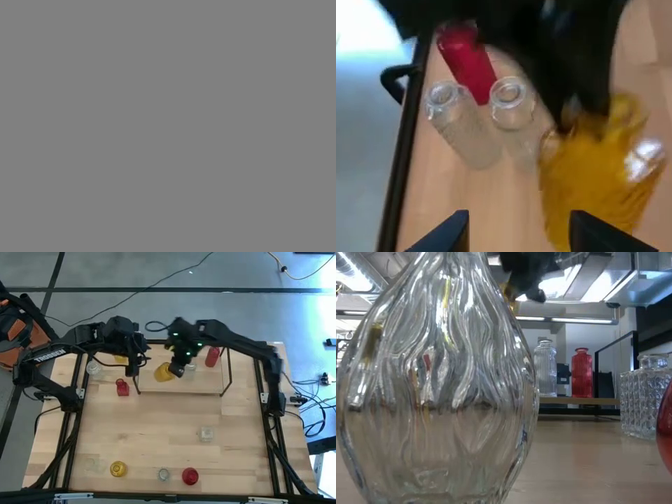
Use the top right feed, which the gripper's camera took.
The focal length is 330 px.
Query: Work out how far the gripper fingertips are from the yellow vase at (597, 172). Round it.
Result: 0.08 m
